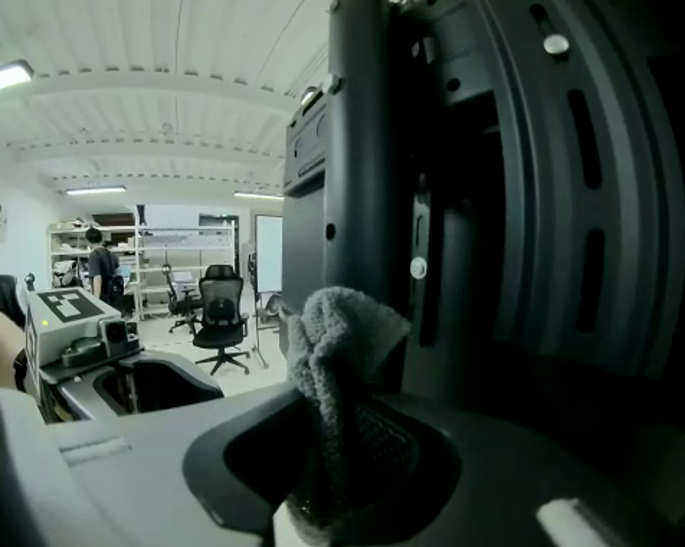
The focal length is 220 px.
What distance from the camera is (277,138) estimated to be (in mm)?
2675

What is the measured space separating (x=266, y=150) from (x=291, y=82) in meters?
1.569

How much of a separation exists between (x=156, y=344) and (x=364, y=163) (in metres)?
3.472

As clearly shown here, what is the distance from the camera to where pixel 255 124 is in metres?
2.267

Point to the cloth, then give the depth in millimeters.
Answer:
(338, 334), 92 millimeters

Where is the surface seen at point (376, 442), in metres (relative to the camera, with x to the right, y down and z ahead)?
(0.015, 0.069, 0.075)

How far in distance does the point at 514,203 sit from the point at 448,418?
0.091 metres

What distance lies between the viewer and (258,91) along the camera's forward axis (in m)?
1.653

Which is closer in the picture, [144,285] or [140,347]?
[140,347]

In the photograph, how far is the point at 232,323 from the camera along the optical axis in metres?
2.269

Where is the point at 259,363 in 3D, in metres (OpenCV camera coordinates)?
(-0.933, 1.035, 2.272)

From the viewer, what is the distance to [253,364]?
2.210m

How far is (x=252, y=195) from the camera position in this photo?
13.091 feet

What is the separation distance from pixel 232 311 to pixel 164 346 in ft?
3.997

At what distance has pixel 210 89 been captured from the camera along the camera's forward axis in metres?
1.410

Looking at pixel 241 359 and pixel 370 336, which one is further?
pixel 241 359

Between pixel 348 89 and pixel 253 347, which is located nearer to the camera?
pixel 348 89

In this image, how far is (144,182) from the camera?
322.2 centimetres
